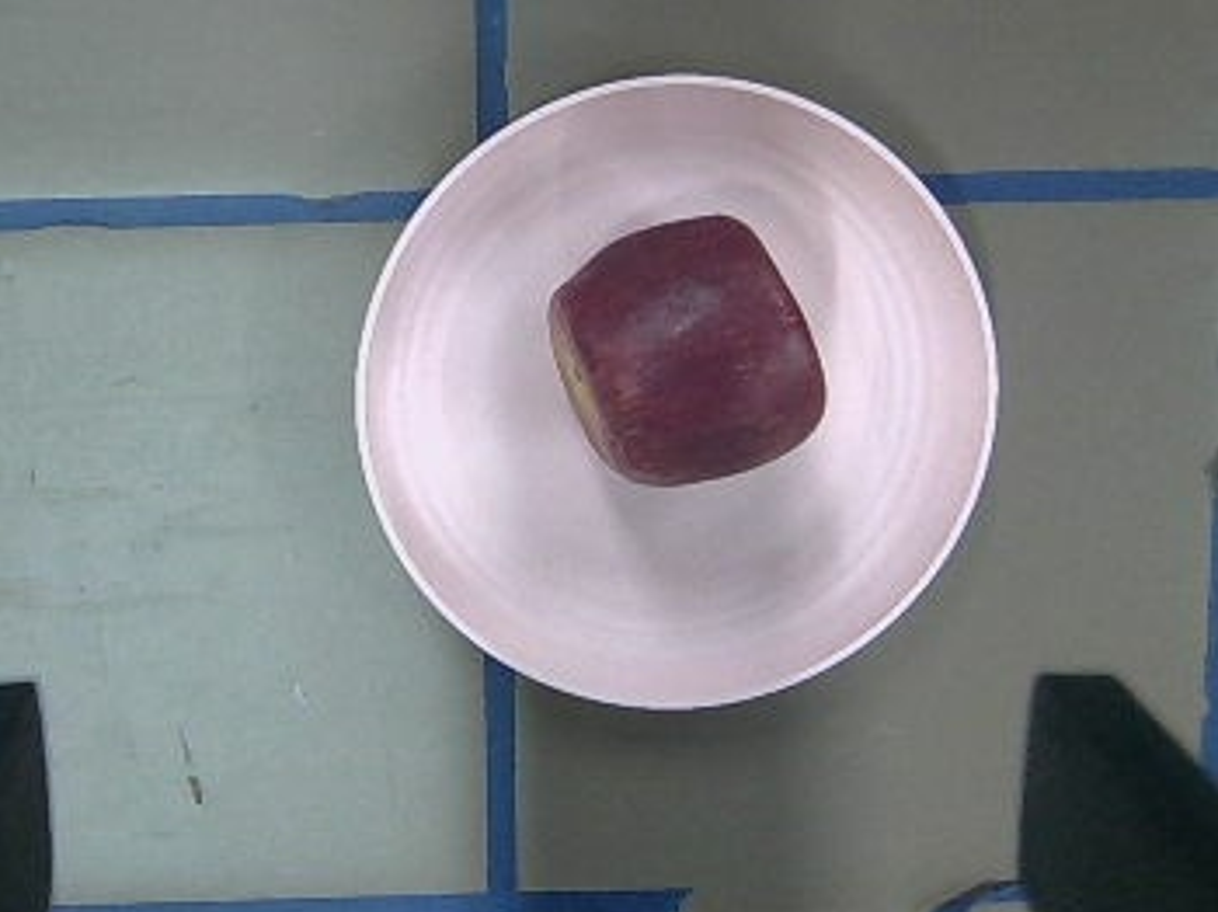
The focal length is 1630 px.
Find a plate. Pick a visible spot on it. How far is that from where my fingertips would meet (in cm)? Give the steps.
Where the fingertips would meet: at (531, 720), depth ≈ 15.9 cm
Plate: at (666, 590), depth ≈ 52.6 cm
Ahead = object depth − fingertip depth = 52.6 − 15.9 = 36.7 cm
Right of the fingertips ≈ 7.0 cm
Down from the fingertips ≈ 4.7 cm
Straight-line distance = √(ahead² + right² + down²) = √(36.7² + 7.0² + 4.7²) = 37.7 cm
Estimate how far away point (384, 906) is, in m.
0.55
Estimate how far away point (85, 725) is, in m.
0.54
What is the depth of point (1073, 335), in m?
0.52
